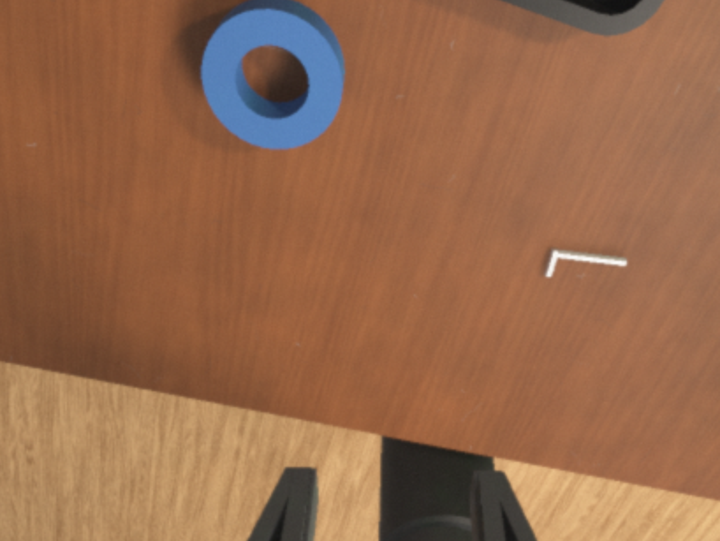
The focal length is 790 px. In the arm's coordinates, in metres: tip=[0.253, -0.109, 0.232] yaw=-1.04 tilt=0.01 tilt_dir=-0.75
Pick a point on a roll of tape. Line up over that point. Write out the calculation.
Roll of tape: pixel (250, 106)
Going straight down, the gripper lands at: (397, 26)
Gap right in the image: about -0.066 m
Gap up in the image: about -0.031 m
Image right, in the arm's axes = (cos(yaw), sin(yaw)) = (cos(-1.04), sin(-1.04)) = (0.506, -0.862)
Image up, in the arm's axes = (-sin(yaw), cos(yaw)) = (0.862, 0.506)
Move = gap right * image right + gap up * image up = -0.066 * (0.506, -0.862) + (-0.031) * (0.862, 0.506) = (-0.060, 0.041) m
Target = tip + move = (0.253, -0.109) + (-0.060, 0.041) = (0.193, -0.068) m
Distance to move = sqrt((-0.060)^2 + 0.041^2) = 0.073 m
Lined up already (within 0.02 m)? 0.073 >= 0.02, so no
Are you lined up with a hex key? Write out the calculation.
Hex key: pixel (581, 258)
Going straight down, the gripper lands at: (397, 26)
Gap right in the image: about 0.098 m
Gap up in the image: about -0.114 m
Image right, in the arm's axes = (cos(yaw), sin(yaw)) = (cos(-1.04), sin(-1.04)) = (0.506, -0.862)
Image up, in the arm's axes = (-sin(yaw), cos(yaw)) = (0.862, 0.506)
Move = gap right * image right + gap up * image up = 0.098 * (0.506, -0.862) + (-0.114) * (0.862, 0.506) = (-0.049, -0.142) m
Target = tip + move = (0.253, -0.109) + (-0.049, -0.142) = (0.204, -0.251) m
Distance to move = sqrt((-0.049)^2 + (-0.142)^2) = 0.150 m
Lined up (within 0.02 m)? 0.150 >= 0.02, so no
